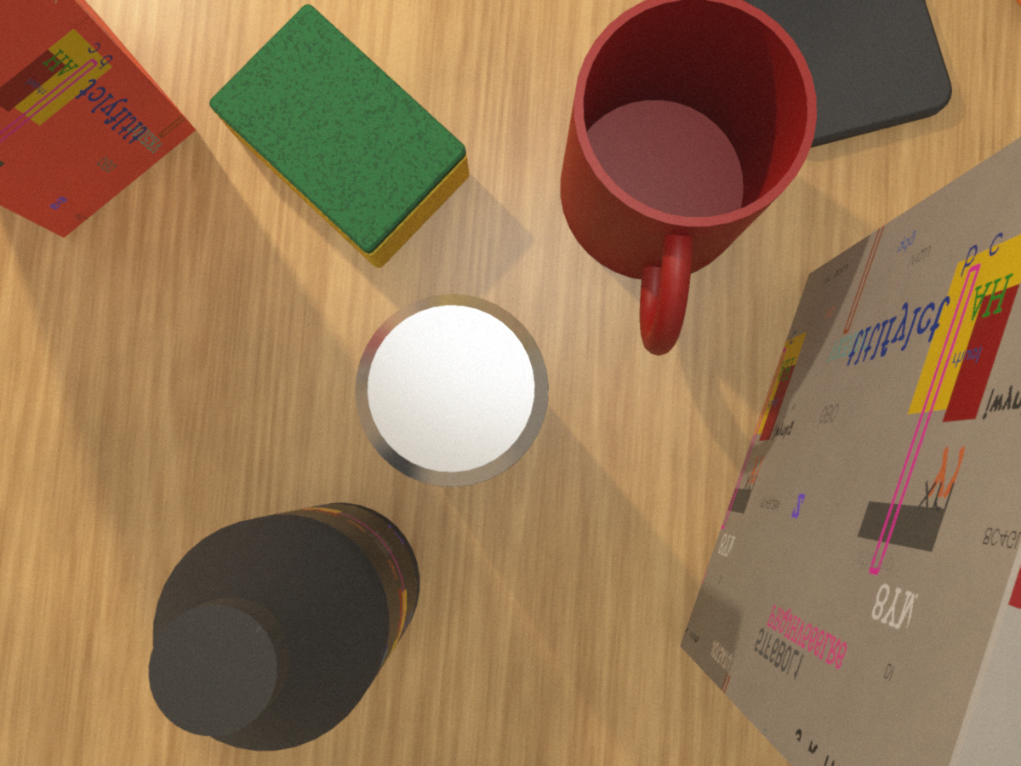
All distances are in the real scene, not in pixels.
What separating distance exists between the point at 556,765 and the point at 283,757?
10.8 centimetres

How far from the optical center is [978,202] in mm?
243

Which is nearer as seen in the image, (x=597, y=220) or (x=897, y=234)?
(x=897, y=234)

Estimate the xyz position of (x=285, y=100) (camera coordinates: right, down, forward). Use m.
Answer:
(-0.086, -0.109, 0.369)

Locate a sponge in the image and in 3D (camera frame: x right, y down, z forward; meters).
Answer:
(343, 135), at (-0.064, -0.095, 0.368)

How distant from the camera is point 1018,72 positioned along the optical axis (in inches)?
15.94

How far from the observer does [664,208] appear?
0.396m

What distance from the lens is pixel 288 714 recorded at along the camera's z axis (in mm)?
252

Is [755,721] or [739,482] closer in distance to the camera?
[755,721]

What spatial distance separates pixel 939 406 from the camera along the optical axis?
8.72 inches

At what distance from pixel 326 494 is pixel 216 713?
170 mm

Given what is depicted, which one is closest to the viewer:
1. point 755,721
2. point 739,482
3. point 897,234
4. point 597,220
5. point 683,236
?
point 755,721

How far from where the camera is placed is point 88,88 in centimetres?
32.9

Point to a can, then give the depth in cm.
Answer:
[452,390], 25.9 cm

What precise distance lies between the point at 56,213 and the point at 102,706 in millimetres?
197

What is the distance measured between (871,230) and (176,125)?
0.945 ft

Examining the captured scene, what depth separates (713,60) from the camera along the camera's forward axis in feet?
1.160

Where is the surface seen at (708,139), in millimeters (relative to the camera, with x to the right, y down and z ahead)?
(82, -101, 398)

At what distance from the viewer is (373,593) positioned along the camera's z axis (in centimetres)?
27.3
